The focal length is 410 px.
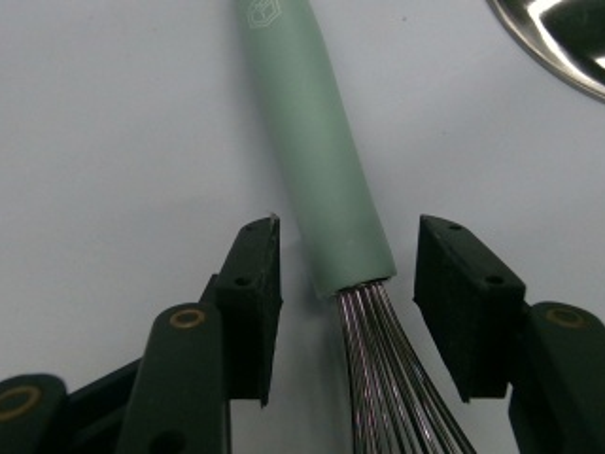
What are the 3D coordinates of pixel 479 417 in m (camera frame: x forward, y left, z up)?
(0.114, -0.050, -0.053)

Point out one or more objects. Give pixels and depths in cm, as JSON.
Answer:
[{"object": "mint-green handle", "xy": [322, 161], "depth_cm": 9.6}]

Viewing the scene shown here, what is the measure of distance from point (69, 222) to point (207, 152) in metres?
0.05

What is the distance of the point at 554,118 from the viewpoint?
145 mm

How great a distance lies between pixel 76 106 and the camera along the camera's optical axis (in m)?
0.14

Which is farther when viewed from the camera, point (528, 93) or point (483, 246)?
point (528, 93)

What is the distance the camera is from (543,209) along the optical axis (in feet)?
0.46

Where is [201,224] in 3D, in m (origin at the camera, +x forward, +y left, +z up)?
(0.134, 0.033, 0.001)

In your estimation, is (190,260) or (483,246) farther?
(190,260)

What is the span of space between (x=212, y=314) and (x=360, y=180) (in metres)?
0.05

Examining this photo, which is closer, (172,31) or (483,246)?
(483,246)

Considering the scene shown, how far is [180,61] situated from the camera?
0.14 m

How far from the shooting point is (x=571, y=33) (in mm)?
147

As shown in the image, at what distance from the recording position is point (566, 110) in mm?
146

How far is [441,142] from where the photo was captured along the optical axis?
5.59 inches

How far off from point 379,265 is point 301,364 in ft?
0.17

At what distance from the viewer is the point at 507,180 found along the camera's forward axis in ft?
0.46

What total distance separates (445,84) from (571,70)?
46mm
